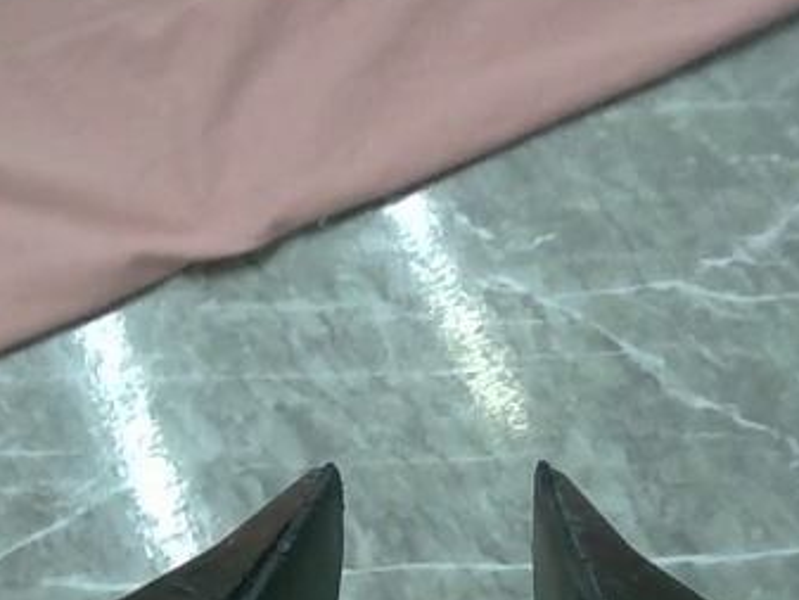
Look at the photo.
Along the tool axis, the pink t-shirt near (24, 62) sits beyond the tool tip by twenty-seven centimetres.
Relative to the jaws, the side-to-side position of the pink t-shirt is nineteen centimetres to the left.
